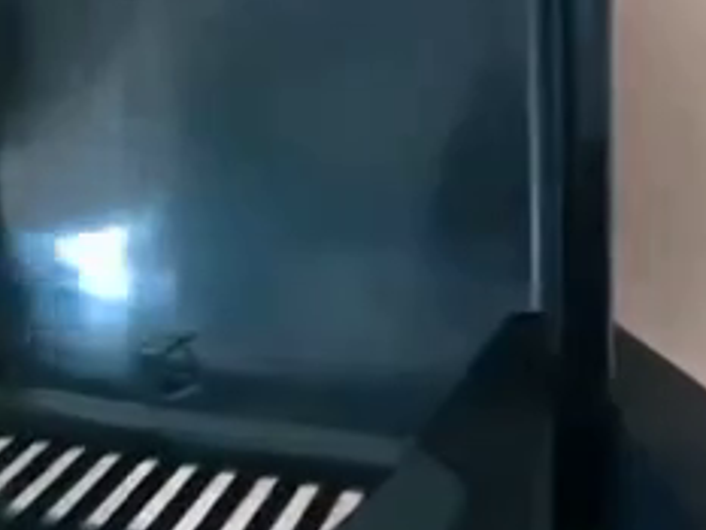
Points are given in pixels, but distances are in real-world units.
Between the point at <140, 364> and the point at <7, 101>, how far is it?
5.0 centimeters

The point at <116, 355> to the point at <134, 434>, how far?
1.4 centimeters

depth from camera for the point at <7, 101>
17.0 centimeters

